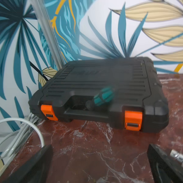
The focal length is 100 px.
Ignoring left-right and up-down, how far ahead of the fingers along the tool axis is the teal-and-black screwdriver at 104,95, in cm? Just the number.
13.3
